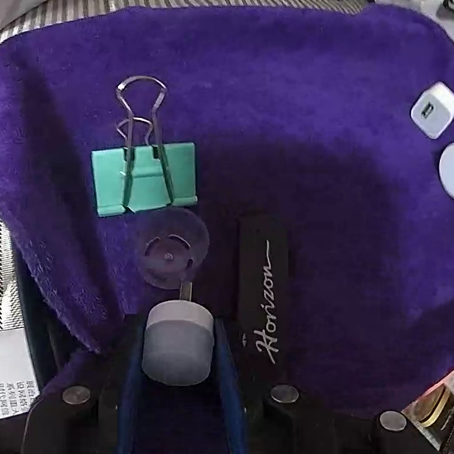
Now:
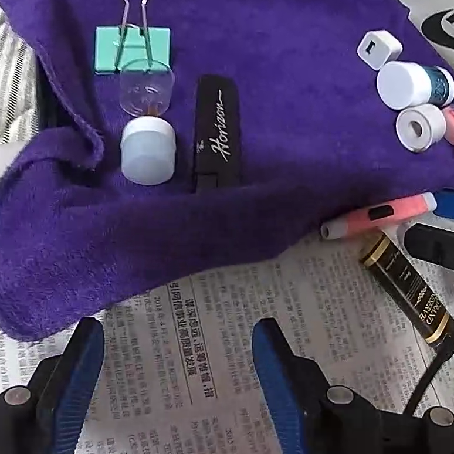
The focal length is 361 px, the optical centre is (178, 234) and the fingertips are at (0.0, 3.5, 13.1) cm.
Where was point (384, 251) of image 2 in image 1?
[443, 409]
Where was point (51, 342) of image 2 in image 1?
out of view
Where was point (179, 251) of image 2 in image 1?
out of view
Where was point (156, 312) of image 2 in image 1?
out of view
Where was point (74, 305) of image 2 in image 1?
out of view
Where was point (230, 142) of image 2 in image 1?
[278, 326]
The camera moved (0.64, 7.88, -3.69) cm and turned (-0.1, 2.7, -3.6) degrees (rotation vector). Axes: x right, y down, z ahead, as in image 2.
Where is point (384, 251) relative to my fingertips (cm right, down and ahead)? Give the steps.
Same point in image 1: (443, 409)
Lens distortion: too large to triangulate
Depth by eye ≈ 16.0 cm
Right of the camera ≈ 10.4 cm
Down from the camera ≈ 0.9 cm
From the fingertips = (right, down, depth) − fingertips = (10.4, 0.9, 16.0) − (0.0, 3.5, 13.1) = (10.4, -2.6, 2.9) cm
Would the fingertips close on that exact spot? no
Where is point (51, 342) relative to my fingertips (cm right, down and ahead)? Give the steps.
Same point in image 1: out of view, so can't triangulate
Depth by eye ≈ 12.7 cm
Right of the camera ≈ -4.8 cm
Down from the camera ≈ 4.1 cm
From the fingertips = (right, down, depth) − fingertips = (-4.8, 4.1, 12.7) − (0.0, 3.5, 13.1) = (-4.8, 0.6, -0.4) cm
Would the fingertips close on that exact spot? maybe
